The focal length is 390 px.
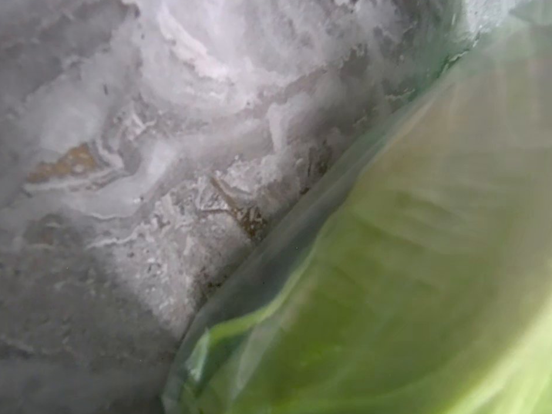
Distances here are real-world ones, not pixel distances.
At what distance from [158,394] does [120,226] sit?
4.5 cm

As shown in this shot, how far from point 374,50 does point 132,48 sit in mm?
93

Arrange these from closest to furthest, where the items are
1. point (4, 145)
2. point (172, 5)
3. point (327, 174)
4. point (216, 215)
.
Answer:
1. point (4, 145)
2. point (172, 5)
3. point (216, 215)
4. point (327, 174)

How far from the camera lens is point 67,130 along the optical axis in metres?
0.067

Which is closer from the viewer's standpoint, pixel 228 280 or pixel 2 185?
pixel 2 185

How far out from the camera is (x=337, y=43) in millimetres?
126

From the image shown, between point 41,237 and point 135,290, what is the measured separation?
0.083ft

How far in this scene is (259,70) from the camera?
0.102 meters

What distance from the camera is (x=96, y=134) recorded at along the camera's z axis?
0.071m

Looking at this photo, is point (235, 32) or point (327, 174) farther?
point (327, 174)

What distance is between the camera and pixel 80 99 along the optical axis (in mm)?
68

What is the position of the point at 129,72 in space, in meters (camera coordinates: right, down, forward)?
(-0.029, -0.025, 0.074)

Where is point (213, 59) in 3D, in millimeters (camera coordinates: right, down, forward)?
(-15, -32, 90)

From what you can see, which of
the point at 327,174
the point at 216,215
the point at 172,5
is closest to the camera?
the point at 172,5

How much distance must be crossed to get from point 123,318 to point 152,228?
2.0cm

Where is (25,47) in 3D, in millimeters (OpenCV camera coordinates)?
(-41, -25, 59)

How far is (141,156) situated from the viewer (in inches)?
3.13

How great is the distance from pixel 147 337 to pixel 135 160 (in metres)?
0.040

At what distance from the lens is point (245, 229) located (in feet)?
0.359

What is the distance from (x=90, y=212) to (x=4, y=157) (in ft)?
0.060

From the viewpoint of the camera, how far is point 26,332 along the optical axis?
0.218 ft

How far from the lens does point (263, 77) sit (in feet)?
0.341

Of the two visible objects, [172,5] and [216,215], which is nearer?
[172,5]
